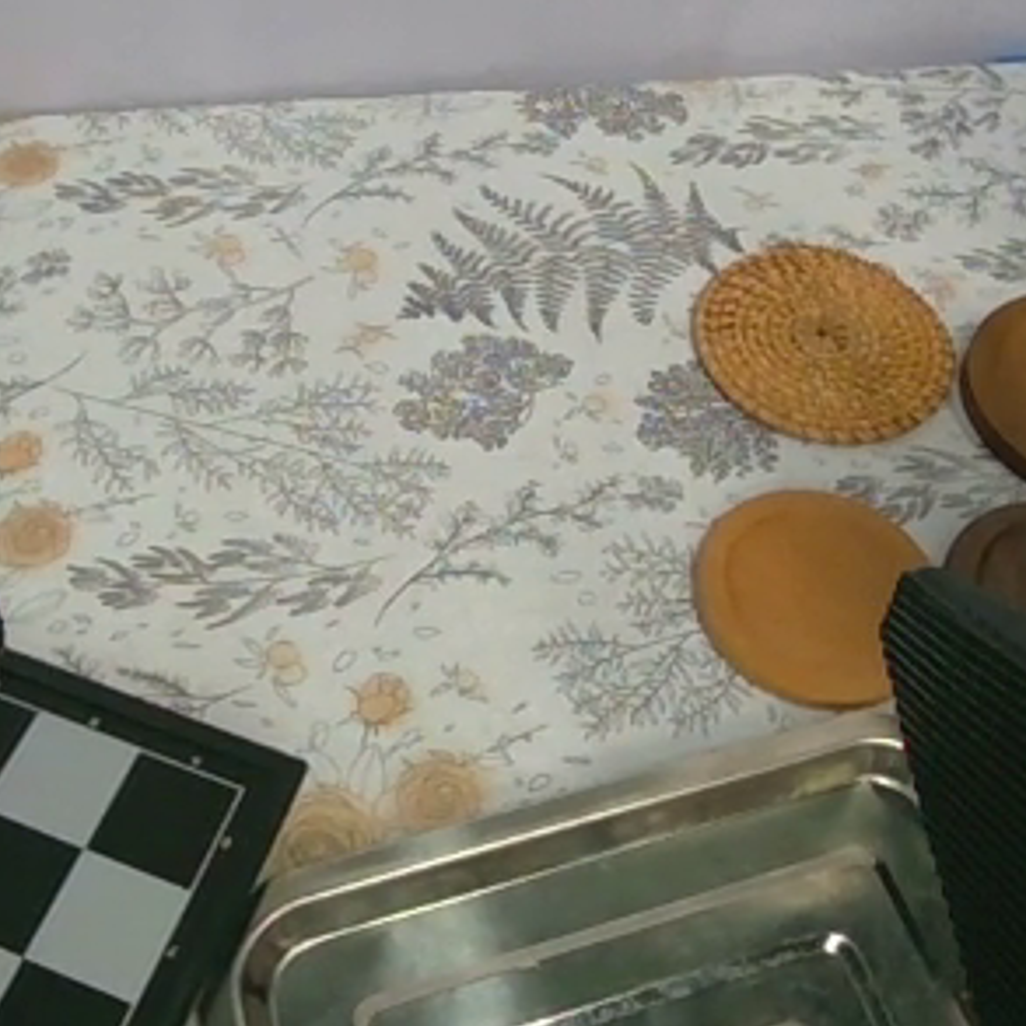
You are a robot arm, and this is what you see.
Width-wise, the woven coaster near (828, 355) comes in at 10.7 centimetres.
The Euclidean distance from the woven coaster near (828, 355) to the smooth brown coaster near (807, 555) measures 10.2 centimetres.
